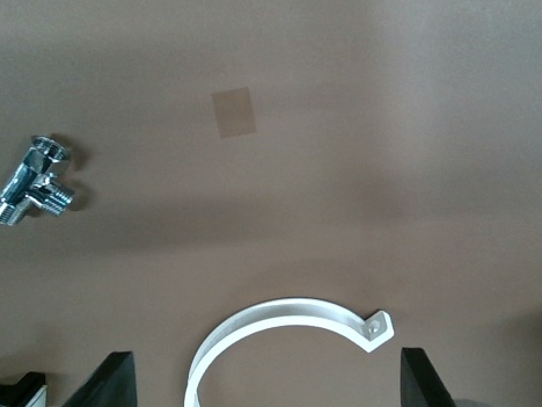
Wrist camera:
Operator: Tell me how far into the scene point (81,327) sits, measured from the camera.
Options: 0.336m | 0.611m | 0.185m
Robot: 0.336m
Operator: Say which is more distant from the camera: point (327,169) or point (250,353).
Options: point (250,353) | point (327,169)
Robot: point (250,353)
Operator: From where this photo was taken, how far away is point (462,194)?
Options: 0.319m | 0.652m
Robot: 0.319m
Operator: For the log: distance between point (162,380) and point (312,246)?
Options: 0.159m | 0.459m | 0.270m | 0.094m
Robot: 0.159m
